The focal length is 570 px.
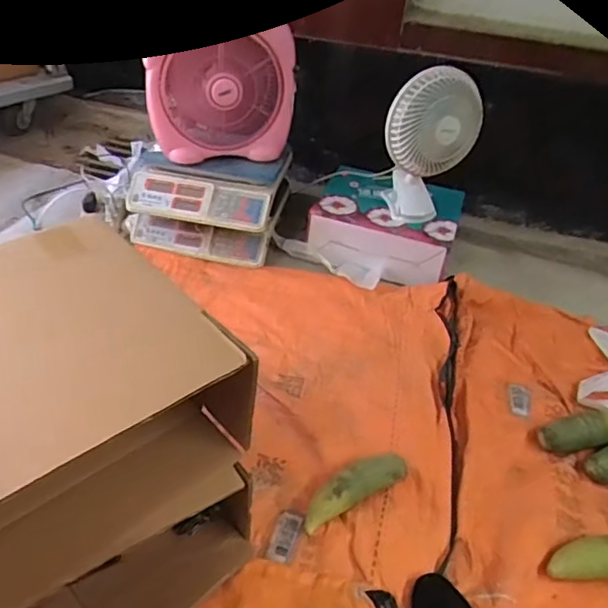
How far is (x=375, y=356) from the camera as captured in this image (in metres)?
1.161

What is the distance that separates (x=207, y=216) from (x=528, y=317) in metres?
0.774

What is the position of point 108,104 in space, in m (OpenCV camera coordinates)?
(-0.755, -0.770, 2.198)

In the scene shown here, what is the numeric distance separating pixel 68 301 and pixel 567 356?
3.239ft

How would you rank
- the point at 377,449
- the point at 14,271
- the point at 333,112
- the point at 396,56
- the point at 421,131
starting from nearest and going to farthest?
the point at 14,271 → the point at 377,449 → the point at 421,131 → the point at 396,56 → the point at 333,112

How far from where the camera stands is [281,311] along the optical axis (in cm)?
134.1

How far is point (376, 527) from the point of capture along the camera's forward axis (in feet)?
2.812

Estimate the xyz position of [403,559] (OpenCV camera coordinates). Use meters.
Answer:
(0.146, 0.374, 0.832)

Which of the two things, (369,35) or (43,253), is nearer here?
(43,253)

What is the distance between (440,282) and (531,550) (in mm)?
639

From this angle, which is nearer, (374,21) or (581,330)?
(581,330)

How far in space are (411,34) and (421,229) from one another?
0.488 m

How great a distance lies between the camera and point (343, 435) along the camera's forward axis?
99.5cm

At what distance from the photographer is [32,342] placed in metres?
0.609

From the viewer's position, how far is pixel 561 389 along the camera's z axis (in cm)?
112.8

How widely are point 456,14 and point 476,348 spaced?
801 millimetres

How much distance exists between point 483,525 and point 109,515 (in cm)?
55.2

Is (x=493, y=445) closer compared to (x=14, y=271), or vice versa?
(x=14, y=271)

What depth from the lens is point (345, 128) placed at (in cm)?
155.7

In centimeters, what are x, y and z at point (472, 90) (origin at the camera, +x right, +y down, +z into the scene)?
(33.8, -42.8, 114.2)

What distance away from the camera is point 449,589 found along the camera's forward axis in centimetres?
78.7

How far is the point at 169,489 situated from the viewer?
71.4cm

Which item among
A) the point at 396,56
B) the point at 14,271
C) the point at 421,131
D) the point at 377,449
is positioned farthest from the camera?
the point at 396,56
